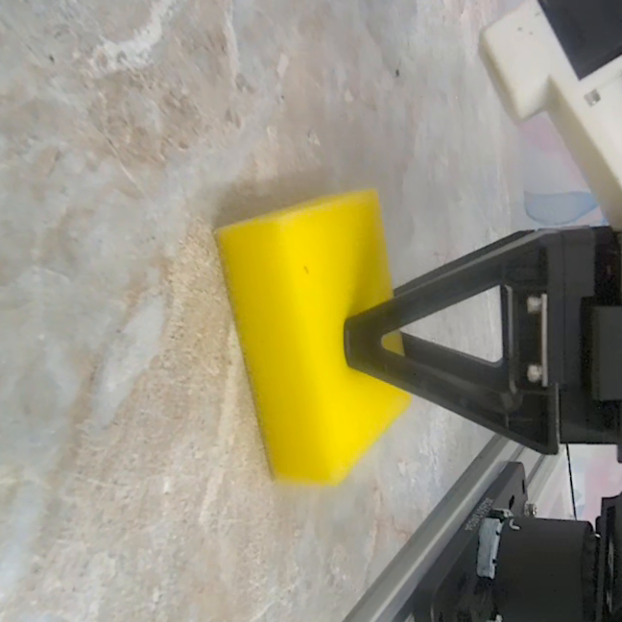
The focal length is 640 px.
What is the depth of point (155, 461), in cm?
17.8
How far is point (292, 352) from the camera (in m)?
0.212
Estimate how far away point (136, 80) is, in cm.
18.2
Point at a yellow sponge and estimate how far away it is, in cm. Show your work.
Pixel: (307, 256)
Edges: (295, 206), (351, 466)
Size in pixels = sqrt((351 - 295)^2 + (466 - 206)^2) = 266 px
Physical size: about 8.6 cm
Depth = focal length * physical size / size in pixels = 640 * 8.6 / 266 = 20.7 cm
